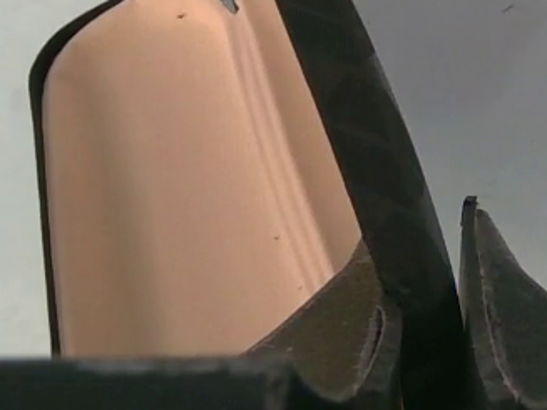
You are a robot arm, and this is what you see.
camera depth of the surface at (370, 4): 23.5 centimetres
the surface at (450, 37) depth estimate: 22.5 centimetres
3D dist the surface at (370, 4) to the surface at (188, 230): 10.0 centimetres
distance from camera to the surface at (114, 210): 19.4 centimetres
